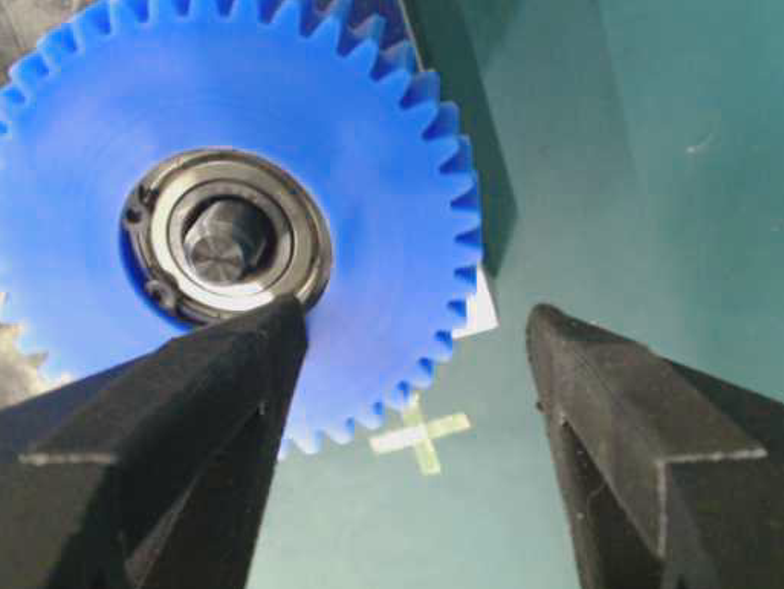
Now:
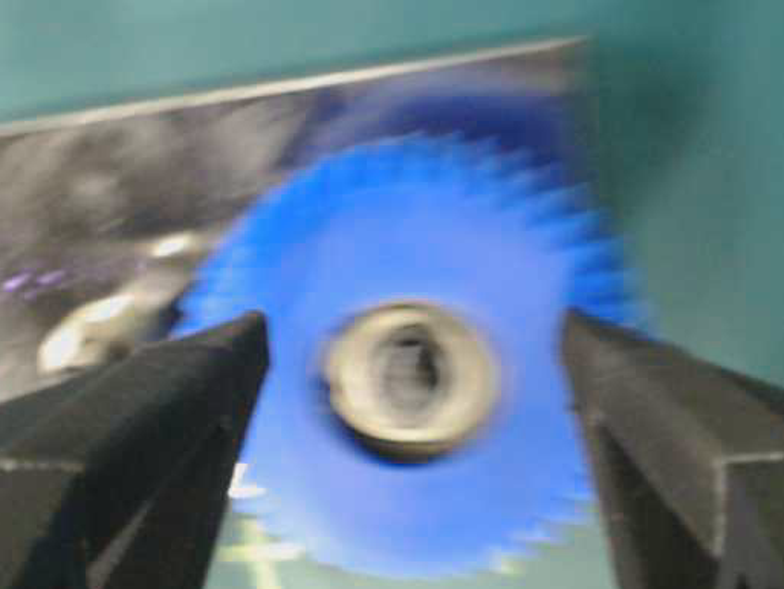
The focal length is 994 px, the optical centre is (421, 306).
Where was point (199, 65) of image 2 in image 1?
out of view
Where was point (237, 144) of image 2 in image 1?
[37, 30]
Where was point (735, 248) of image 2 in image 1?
[605, 79]
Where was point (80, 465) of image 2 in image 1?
on the gripper
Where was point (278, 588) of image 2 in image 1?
hidden
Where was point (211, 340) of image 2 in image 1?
on the gripper
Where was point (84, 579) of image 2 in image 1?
on the gripper
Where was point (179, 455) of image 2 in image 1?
on the gripper
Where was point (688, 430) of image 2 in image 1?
on the gripper
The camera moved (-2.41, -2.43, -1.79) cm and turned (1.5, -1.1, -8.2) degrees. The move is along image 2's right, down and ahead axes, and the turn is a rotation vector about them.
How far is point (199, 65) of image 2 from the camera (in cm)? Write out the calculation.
In image 1: out of view, so can't triangulate
Depth: about 23.3 cm
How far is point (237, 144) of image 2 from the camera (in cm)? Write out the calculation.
In image 1: (37, 30)
Lens distortion: small
With the camera's turn undone = (37, 30) rotated by (-1.5, 1.1, 8.2) degrees = (102, 10)
Disparity in x = 102 - 237 = -135 px
Pixels from centre = 102 - 421 = -319 px
Depth = (focal length * move right - pixels from centre * move ahead) / disparity = (994 * (-2.41) - (-319) * (-1.79)) / (-135) = (-2395.54 - 571.01) / (-135) = -2966.55 / (-135) = 22.0 cm
